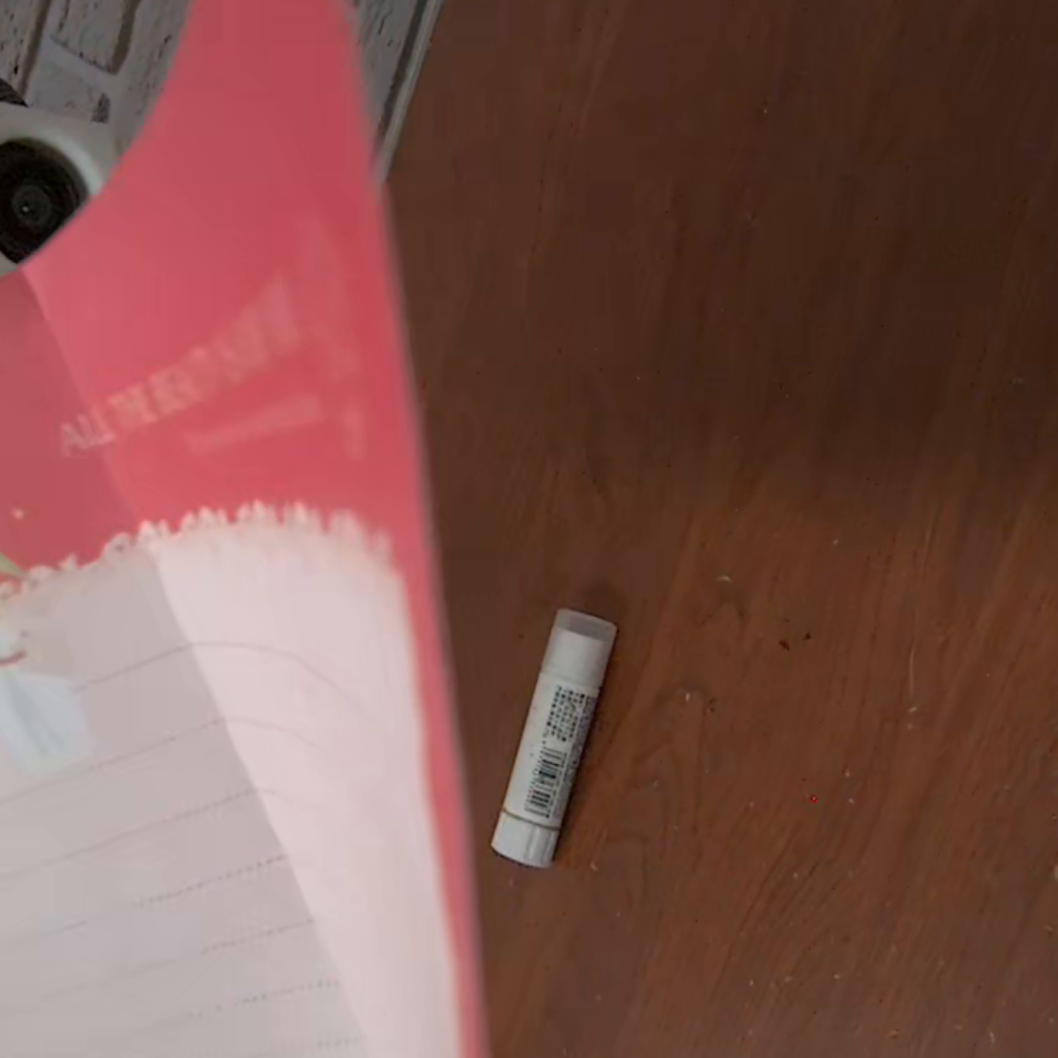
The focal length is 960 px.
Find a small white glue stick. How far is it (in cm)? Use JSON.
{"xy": [578, 647], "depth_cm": 38.5}
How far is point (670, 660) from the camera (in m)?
0.377
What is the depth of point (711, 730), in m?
0.356
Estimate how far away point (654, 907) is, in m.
0.360
